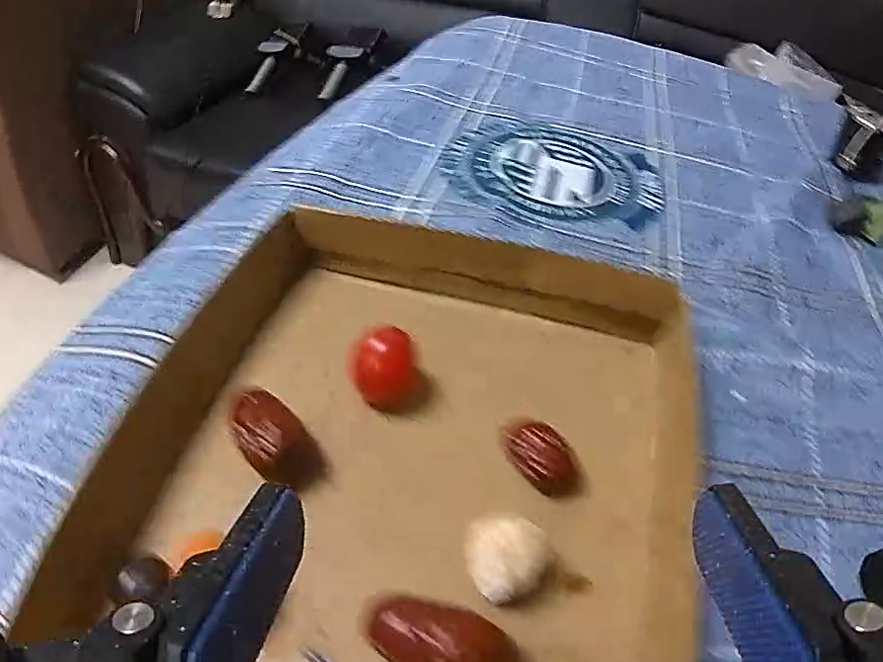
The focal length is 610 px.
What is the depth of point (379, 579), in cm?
19.8
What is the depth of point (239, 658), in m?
0.075
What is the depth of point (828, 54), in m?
1.089
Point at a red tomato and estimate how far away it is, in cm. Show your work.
Position in the image: (385, 365)
Opposite edges: (378, 328), (388, 408)
Apparent size = sqrt((388 - 378)^2 + (408 - 328)^2) = 81 px
Physical size ≈ 3.3 cm
Distance from the camera = focal length * physical size / apparent size = 610 * 3.3 / 81 = 24.9 cm
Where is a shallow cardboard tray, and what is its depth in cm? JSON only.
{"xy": [484, 281], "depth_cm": 29.7}
